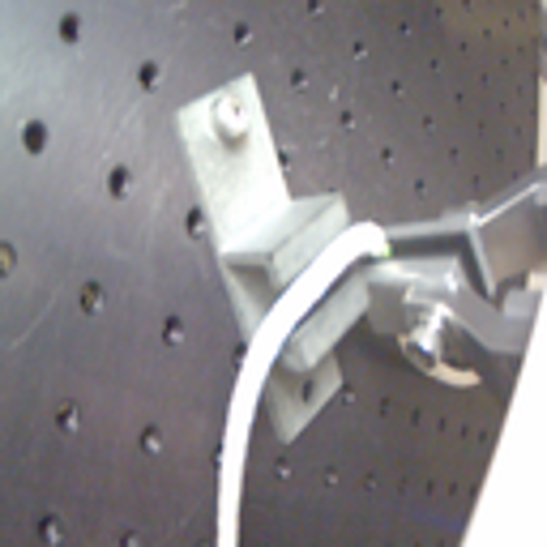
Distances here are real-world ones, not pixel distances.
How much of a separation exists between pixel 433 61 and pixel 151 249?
0.516 ft

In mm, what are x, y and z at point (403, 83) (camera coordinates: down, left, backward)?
(-64, -55, -185)

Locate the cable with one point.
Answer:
(267, 344)

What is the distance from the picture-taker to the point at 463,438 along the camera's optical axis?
0.221 m

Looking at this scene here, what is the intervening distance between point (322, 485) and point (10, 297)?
0.116m

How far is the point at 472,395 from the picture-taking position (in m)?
0.225

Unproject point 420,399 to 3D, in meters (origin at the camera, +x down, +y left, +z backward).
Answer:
(0.042, -0.065, -0.195)

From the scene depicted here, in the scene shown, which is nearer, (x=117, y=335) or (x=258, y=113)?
(x=117, y=335)

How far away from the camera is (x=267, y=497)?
144mm

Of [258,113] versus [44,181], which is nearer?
[44,181]

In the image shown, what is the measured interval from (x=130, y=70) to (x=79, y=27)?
0.056 ft

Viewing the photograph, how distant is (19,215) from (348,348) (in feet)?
0.383

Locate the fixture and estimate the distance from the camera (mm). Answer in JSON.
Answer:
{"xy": [271, 220], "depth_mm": 133}

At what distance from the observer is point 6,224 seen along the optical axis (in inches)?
3.78

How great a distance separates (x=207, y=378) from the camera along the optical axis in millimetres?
131

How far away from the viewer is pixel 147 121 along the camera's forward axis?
4.65 inches

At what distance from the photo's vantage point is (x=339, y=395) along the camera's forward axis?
16.4 cm

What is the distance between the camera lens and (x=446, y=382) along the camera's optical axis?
0.203 metres

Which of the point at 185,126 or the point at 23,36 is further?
the point at 185,126
